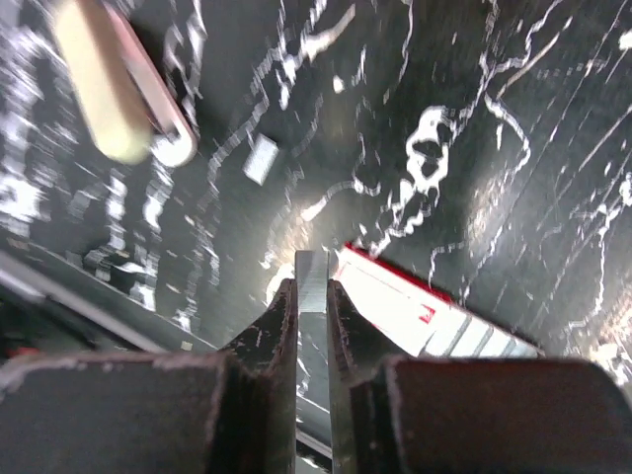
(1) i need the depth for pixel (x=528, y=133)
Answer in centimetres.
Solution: 19.3 cm.
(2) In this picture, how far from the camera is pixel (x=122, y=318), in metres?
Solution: 0.309 m.
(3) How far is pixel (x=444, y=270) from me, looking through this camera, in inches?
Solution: 8.6 in.
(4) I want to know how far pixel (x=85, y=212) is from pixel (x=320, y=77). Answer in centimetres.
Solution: 20.9 cm.
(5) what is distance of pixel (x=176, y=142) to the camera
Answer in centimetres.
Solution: 24.7 cm.
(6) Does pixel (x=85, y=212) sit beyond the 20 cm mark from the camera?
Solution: Yes.
